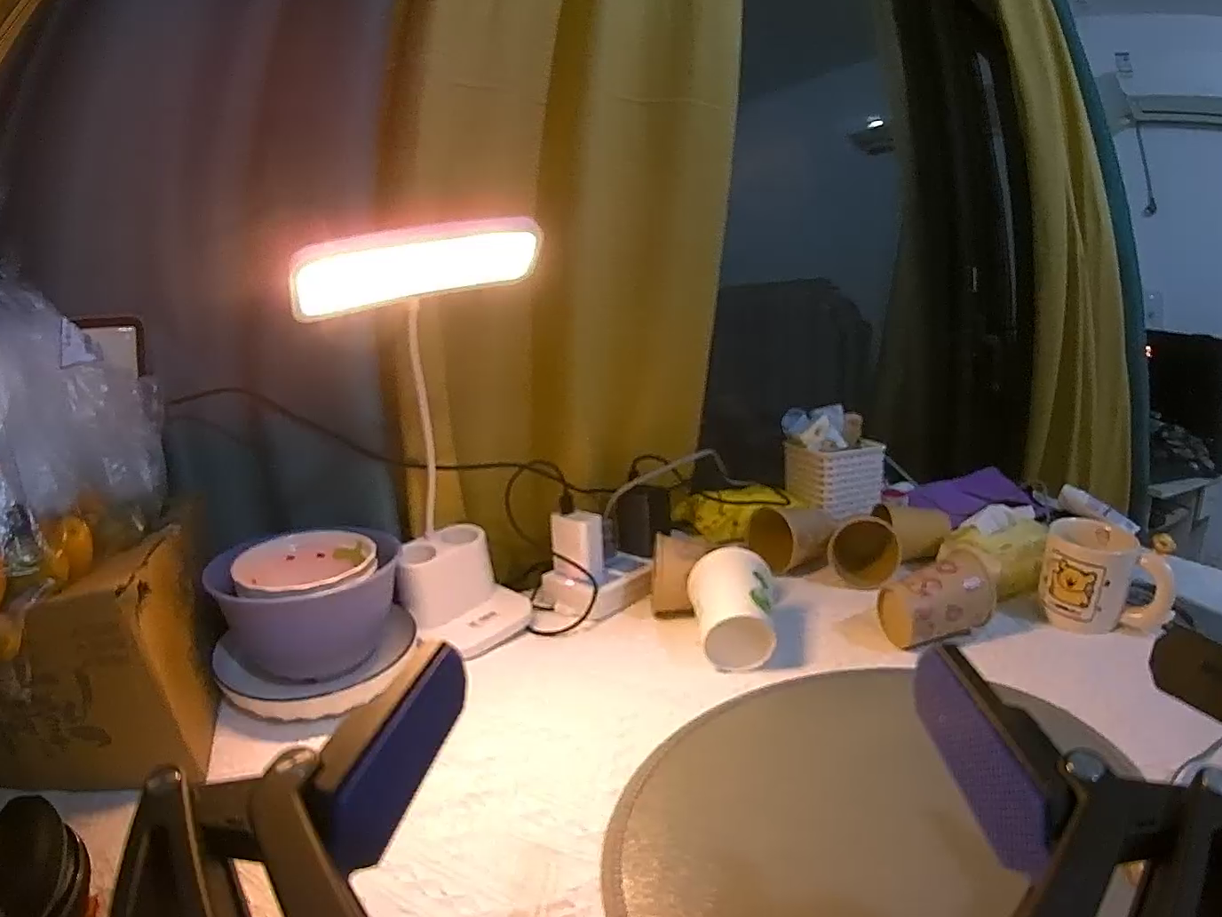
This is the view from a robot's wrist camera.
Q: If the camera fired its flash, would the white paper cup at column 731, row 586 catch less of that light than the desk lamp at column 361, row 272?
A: yes
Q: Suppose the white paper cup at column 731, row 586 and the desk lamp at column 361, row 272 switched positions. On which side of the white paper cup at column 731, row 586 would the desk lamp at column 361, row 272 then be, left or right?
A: right
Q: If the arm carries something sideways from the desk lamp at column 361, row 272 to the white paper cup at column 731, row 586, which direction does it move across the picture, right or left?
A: right
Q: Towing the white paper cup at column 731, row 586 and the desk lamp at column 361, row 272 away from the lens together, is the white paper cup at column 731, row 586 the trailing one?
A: no
